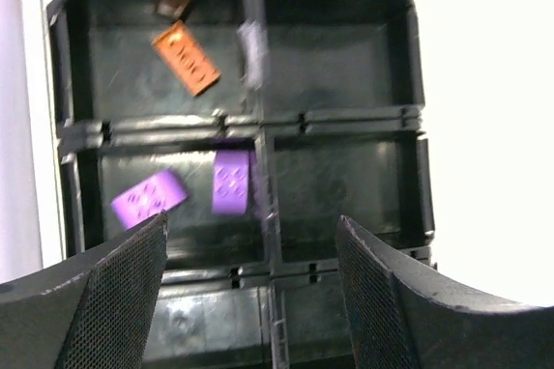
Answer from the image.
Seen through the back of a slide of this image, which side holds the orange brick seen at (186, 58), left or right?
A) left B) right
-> B
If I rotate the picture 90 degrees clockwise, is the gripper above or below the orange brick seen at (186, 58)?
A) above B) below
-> B
